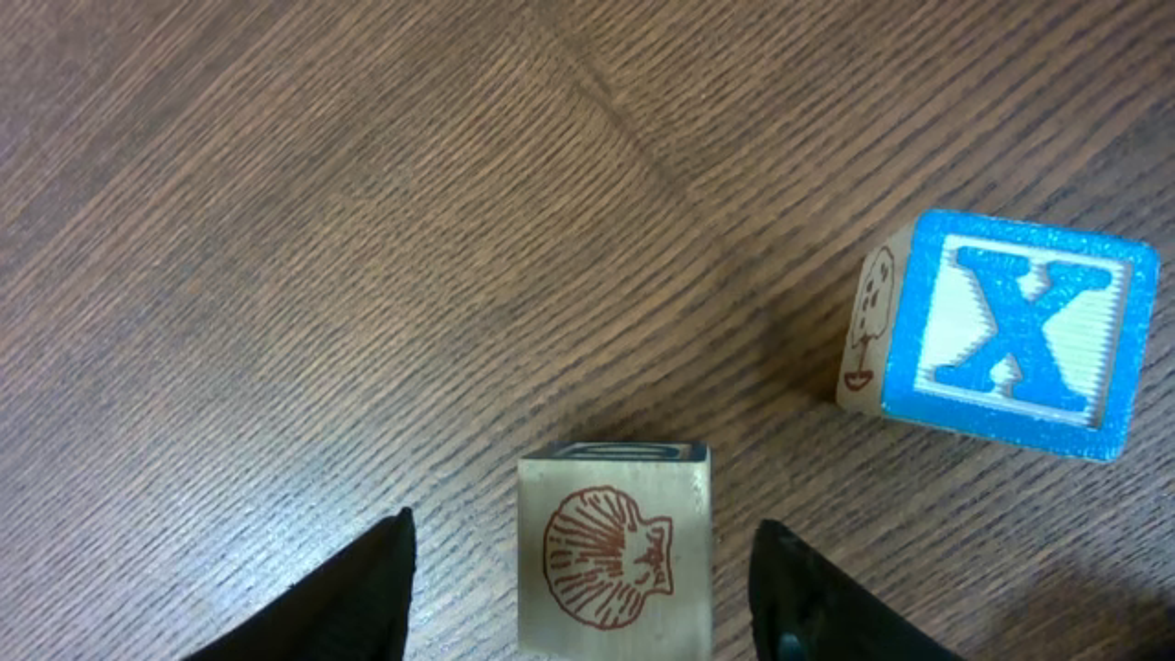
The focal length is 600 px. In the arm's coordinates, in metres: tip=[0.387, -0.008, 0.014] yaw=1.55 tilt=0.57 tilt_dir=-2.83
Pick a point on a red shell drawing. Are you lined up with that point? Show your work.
Red shell drawing: pixel (610, 553)
Spot straight below the gripper: (580, 547)
Offset right in the image ~ 0.006 m
Offset up in the image ~ 0.000 m
Image right, in the arm's axes = (cos(yaw), sin(yaw)) = (cos(1.55), sin(1.55)) = (0.021, 1.000)
Image up, in the arm's axes = (-sin(yaw), cos(yaw)) = (-1.000, 0.021)
Move = offset right * image right + offset up * image up = 0.006 * (0.021, 1.000) + 0.000 * (-1.000, 0.021) = (0.000, 0.006) m
Target = tip + move = (0.387, -0.008) + (0.000, 0.006) = (0.387, -0.002) m
Length of the move = sqrt(0.000**2 + 0.006**2) = 0.006 m
Lined up (within 0.02 m)? 0.006 < 0.02, so yes
